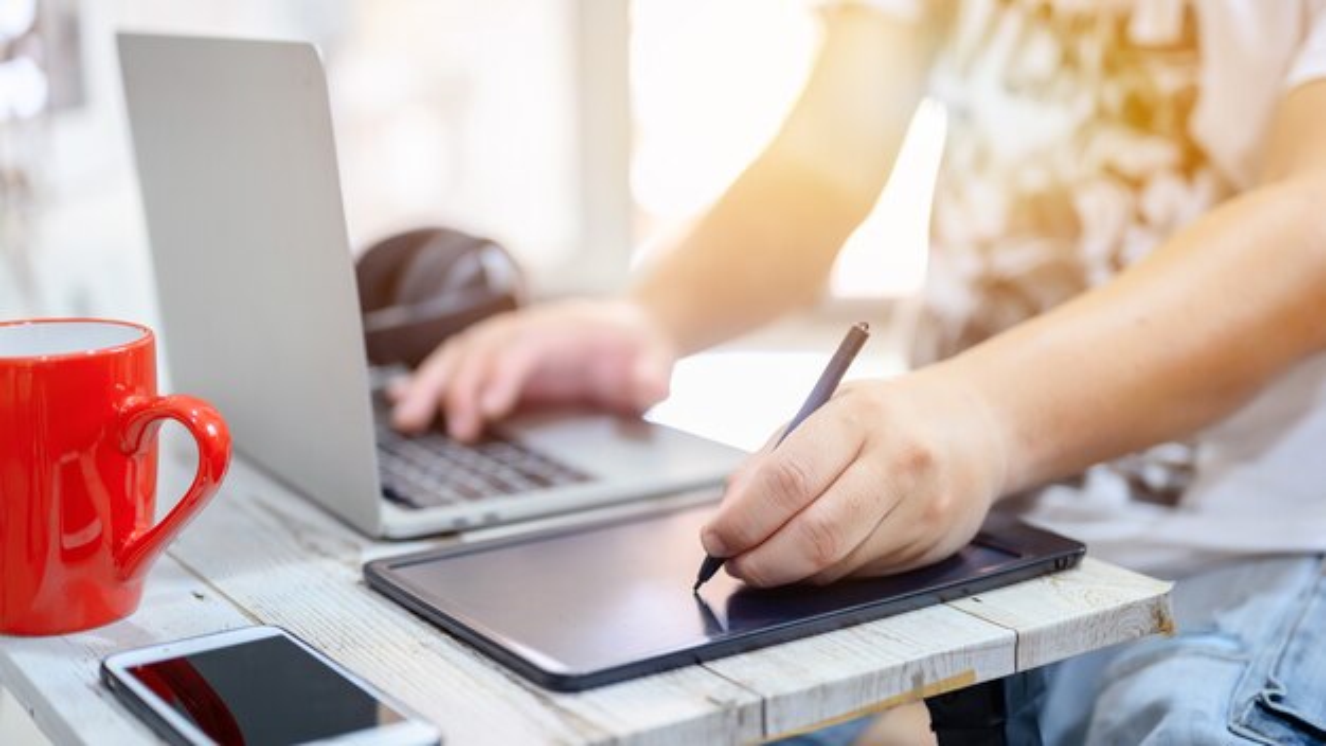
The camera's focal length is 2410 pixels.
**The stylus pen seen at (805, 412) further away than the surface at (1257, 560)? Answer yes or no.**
No.

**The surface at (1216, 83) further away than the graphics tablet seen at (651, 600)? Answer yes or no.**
Yes.

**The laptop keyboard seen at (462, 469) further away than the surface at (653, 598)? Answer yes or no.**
Yes.

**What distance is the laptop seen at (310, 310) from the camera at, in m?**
0.984 meters.

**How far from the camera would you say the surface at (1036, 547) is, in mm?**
927 millimeters.

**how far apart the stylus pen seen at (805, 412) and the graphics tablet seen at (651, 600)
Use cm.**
9.2 centimeters.

